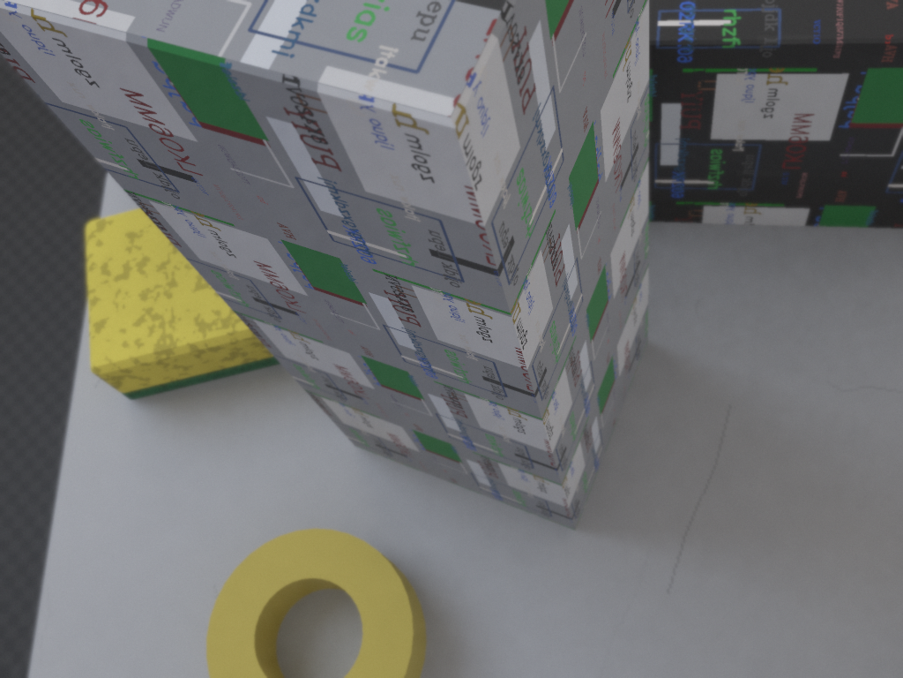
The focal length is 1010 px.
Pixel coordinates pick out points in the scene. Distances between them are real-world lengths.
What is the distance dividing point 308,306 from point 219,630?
0.133 meters

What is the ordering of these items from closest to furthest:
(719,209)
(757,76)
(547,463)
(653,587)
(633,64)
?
(633,64) → (547,463) → (757,76) → (653,587) → (719,209)

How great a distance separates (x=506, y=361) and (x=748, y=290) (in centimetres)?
16.7

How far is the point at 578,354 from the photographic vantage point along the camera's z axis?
22.1 cm

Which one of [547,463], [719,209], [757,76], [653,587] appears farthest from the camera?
[719,209]

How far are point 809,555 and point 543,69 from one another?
0.668ft

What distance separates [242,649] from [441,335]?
0.150 m

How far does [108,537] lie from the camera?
0.330 meters

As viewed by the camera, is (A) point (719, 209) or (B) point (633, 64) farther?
(A) point (719, 209)

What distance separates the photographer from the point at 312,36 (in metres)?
0.121

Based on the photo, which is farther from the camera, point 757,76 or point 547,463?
point 757,76

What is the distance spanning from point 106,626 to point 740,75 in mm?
249

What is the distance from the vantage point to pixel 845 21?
24.8 cm

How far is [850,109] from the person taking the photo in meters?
0.270

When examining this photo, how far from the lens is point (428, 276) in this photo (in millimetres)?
159

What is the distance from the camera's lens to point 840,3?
0.250 m

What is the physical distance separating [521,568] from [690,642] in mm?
52

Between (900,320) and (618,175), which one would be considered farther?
(900,320)

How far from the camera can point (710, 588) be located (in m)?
0.291

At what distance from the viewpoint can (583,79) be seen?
0.156 m

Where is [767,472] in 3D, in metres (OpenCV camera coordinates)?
(0.094, 0.040, 0.301)

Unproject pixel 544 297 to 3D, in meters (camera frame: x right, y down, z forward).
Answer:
(0.016, -0.007, 0.177)

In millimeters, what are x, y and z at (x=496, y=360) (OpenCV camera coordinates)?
(8, 4, 184)
